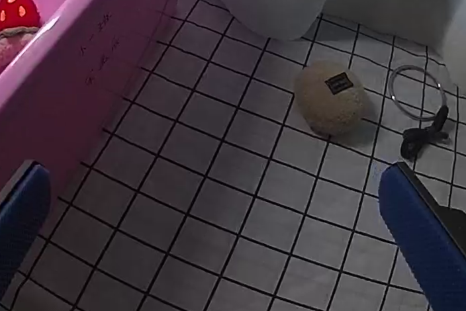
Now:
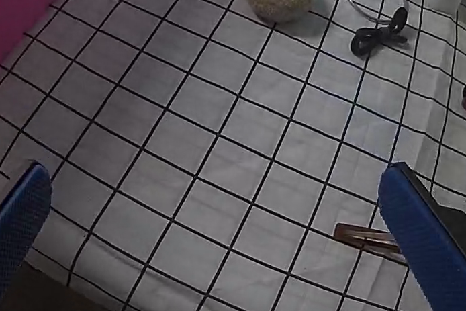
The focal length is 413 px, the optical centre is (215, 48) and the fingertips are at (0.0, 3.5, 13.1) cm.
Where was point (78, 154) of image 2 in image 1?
[159, 287]
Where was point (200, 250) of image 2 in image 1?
out of view
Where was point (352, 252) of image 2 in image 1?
out of view
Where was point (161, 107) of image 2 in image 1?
[234, 233]
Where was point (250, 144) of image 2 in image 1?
[320, 259]
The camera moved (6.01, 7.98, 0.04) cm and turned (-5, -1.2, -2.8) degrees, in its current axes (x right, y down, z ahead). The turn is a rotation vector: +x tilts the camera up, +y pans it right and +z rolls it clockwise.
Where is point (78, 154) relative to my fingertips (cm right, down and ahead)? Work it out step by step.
In image 1: (159, 287)
Lens distortion: too large to triangulate
Depth by eye ≈ 30.5 cm
Right of the camera ≈ -10.8 cm
Down from the camera ≈ 8.3 cm
From the fingertips = (right, down, depth) - fingertips = (-10.8, 8.3, 30.5) - (0.0, 3.5, 13.1) = (-10.8, 4.8, 17.4) cm
Between the fingers? no
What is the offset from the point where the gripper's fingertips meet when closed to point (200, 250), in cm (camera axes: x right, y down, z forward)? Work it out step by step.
In image 1: out of view, so can't triangulate
Depth by eye ≈ 27.4 cm
Right of the camera ≈ -1.1 cm
Down from the camera ≈ 14.6 cm
From the fingertips = (right, down, depth) - fingertips = (-1.1, 14.6, 27.4) - (0.0, 3.5, 13.1) = (-1.1, 11.1, 14.3) cm
Between the fingers? no
